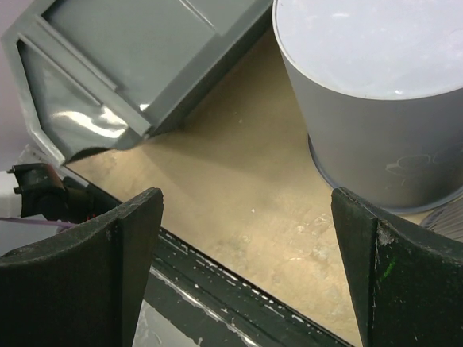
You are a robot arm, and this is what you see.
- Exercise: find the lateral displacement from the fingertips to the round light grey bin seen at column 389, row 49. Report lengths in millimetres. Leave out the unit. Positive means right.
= +95
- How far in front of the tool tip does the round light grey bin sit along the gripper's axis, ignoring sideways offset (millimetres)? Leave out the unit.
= 106
